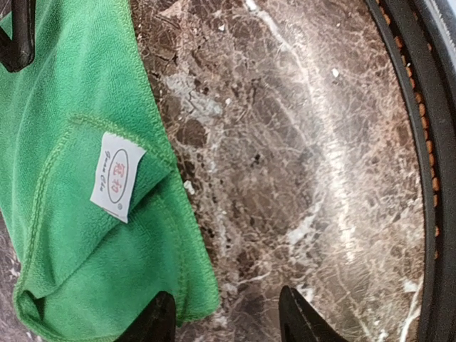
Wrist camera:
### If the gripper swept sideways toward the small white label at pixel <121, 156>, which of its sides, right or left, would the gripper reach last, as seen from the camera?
Left.

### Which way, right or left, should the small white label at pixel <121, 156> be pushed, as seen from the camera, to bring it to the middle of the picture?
Right.

